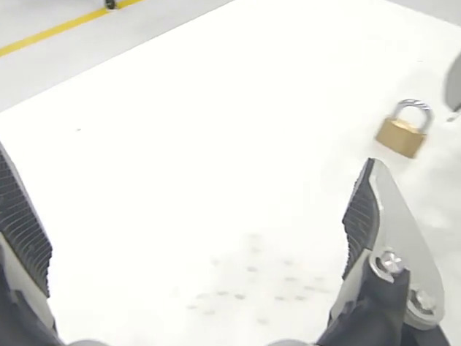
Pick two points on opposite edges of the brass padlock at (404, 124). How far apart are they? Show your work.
Real span ≈ 4.1 cm
Endpoints: (389, 116), (426, 136)
Apparent span = √((426 - 389)² + (136 - 116)²) = 42 px
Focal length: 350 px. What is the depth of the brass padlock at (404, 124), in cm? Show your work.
Depth = focal length · real span / apparent span = 350 · 4.1 / 42 = 34.2 cm
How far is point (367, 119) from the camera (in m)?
0.411
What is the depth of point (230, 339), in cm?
25.4
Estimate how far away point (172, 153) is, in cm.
38.0
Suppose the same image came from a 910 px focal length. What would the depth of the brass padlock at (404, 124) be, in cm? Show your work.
Depth = focal length · real span / apparent span = 910 · 4.1 / 42 = 88.8 cm
